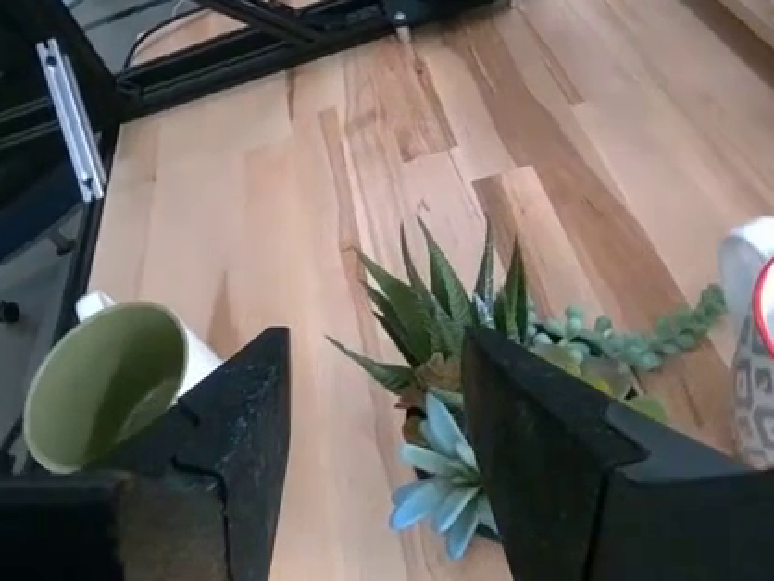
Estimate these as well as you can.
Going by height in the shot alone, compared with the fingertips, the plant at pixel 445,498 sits lower.
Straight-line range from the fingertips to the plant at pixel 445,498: 14.1 cm.
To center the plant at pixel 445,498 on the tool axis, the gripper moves 3.4 cm right and 11.0 cm down.
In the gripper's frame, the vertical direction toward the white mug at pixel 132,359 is down.
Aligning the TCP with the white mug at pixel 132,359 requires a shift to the left.
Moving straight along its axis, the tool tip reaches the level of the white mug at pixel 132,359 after 21.2 cm.
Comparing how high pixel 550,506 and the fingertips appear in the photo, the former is lower.
